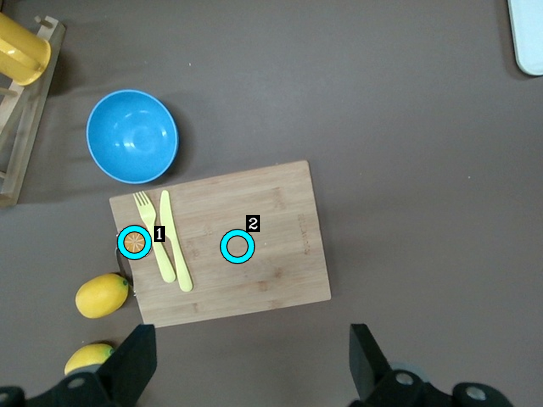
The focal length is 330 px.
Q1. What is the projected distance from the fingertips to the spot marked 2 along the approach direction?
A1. 37.5 cm

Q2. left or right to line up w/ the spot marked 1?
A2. Left

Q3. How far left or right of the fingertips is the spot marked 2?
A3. Left by 5.0 cm

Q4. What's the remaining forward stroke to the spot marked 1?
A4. 37.6 cm

